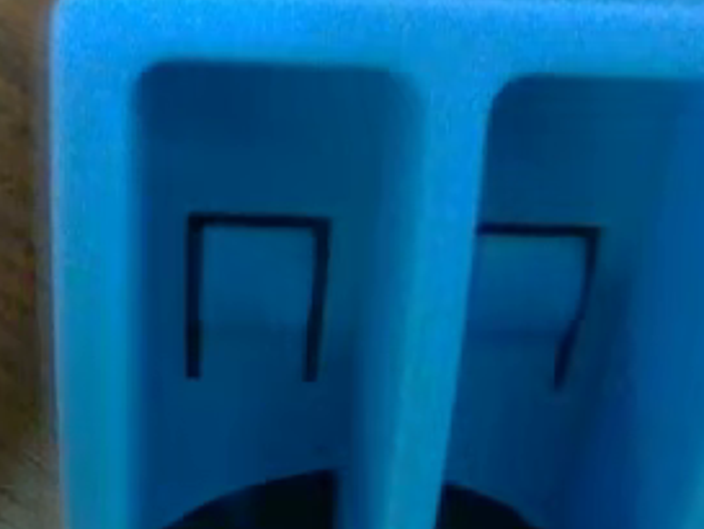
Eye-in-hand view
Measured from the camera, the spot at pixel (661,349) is 2.8 in away.
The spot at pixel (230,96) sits 2.4 in from the camera.
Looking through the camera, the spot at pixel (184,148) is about 2.5 in away.
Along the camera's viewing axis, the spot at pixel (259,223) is 2.6 in out.
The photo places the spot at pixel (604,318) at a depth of 3.0 in.
